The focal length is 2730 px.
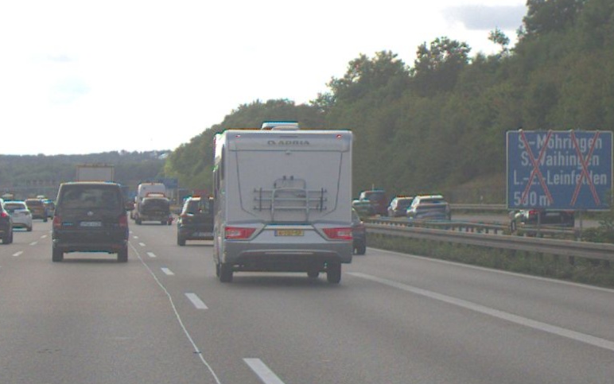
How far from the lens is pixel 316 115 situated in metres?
48.8

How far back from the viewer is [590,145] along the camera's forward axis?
230 ft

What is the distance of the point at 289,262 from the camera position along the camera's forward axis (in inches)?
1918

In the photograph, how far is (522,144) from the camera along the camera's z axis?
6998 cm

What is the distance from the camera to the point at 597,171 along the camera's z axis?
230 ft

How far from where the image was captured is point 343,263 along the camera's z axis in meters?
49.0

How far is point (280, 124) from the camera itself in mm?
47213

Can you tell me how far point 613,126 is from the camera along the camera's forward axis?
7026 cm
